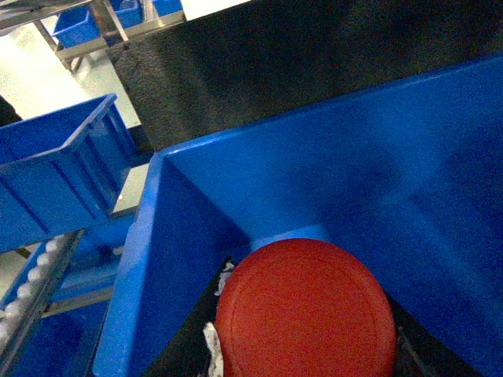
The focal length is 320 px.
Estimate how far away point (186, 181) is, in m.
0.36
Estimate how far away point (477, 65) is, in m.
0.33
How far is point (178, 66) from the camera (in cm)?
30.8
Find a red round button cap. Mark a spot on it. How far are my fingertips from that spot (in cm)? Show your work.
Where the fingertips would meet: at (285, 270), depth ≈ 10.0 cm
Red round button cap: at (302, 310), depth ≈ 6.7 cm
Forward = object depth - fingertip depth = 6.7 - 10.0 = -3.3 cm
Right of the fingertips ≈ 0.1 cm
Down from the fingertips ≈ 0.1 cm
Total distance = sqrt(forward^2 + right^2 + down^2) = sqrt((-3.3)^2 + 0.1^2 + 0.1^2) = 3.3 cm
